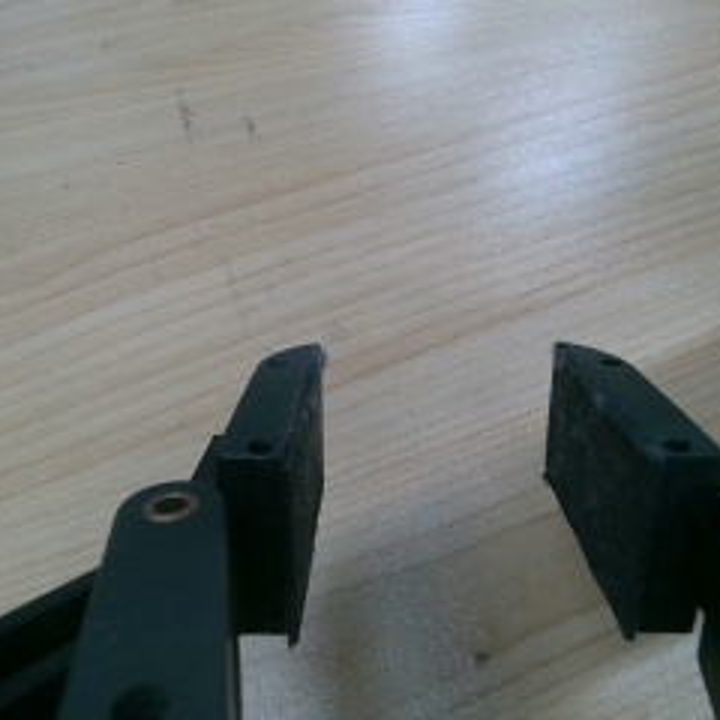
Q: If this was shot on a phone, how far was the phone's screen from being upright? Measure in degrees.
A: 51°
